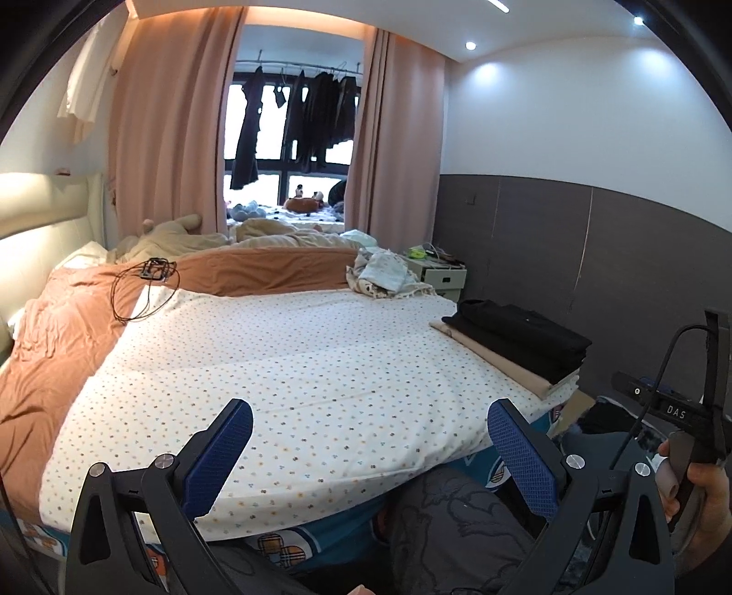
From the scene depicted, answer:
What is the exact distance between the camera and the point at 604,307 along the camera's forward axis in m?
1.133

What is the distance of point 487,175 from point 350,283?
142.8 centimetres

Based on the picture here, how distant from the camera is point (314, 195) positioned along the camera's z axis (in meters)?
2.589

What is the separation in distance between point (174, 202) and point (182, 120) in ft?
1.865

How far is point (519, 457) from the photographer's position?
3.08 inches

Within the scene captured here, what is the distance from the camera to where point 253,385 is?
0.539m

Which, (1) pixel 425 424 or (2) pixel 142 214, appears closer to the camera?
(1) pixel 425 424

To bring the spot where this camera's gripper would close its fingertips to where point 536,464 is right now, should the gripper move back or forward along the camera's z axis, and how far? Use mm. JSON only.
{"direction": "back", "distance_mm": 63}

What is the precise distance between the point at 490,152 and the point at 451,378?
1.886 metres

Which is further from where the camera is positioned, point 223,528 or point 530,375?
point 530,375

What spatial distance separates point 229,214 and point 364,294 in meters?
1.569

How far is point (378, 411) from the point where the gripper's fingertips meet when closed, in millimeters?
408

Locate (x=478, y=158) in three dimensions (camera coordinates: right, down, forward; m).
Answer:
(0.856, -1.233, 1.799)

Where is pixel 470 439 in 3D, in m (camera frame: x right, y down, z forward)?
(0.189, 0.225, 0.462)

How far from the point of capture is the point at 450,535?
0.966 ft

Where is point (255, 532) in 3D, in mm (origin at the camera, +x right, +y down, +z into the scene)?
(-155, 295, 278)

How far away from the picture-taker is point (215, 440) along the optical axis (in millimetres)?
78

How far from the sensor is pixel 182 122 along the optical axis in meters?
1.174

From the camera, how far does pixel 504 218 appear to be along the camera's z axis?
5.576 ft

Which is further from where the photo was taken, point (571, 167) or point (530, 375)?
point (571, 167)

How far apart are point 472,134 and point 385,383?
216.4cm

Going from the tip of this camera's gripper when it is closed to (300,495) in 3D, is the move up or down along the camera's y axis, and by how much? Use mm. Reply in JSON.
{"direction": "down", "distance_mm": 210}

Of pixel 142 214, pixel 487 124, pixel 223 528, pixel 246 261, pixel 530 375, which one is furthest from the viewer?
pixel 487 124

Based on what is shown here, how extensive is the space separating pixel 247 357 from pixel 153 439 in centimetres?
33.1

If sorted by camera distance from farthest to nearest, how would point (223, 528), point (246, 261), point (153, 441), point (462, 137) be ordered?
point (462, 137), point (246, 261), point (153, 441), point (223, 528)

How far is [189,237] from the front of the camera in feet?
4.153

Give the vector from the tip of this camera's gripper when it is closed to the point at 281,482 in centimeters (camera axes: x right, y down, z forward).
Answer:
(-12.2, 19.6, 20.2)
